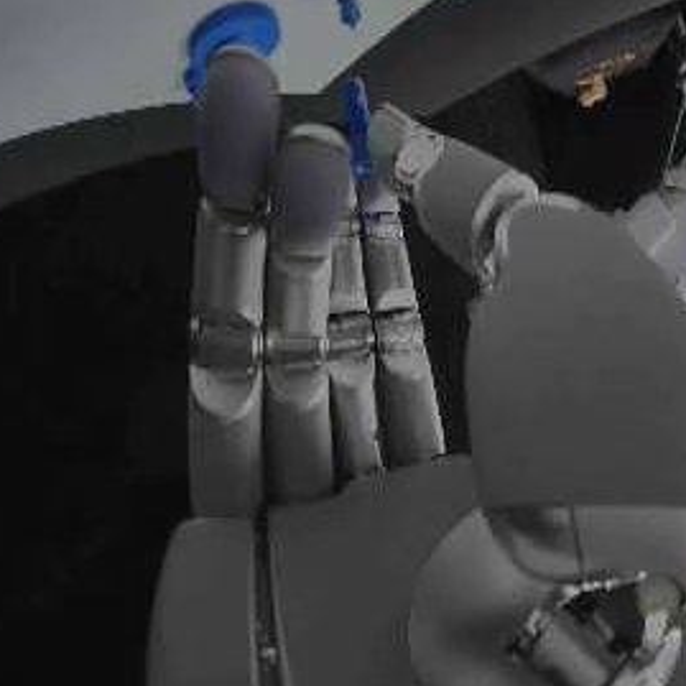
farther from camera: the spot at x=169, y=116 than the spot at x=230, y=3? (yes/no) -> yes
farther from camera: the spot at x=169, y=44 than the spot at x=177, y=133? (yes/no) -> no
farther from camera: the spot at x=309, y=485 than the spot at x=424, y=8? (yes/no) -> no
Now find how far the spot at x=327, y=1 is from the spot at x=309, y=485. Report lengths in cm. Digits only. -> 23.7
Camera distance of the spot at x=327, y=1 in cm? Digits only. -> 19.3
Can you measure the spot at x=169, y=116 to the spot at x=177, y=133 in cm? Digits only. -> 4.2
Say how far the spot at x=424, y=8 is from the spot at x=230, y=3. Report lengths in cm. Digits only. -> 18.1
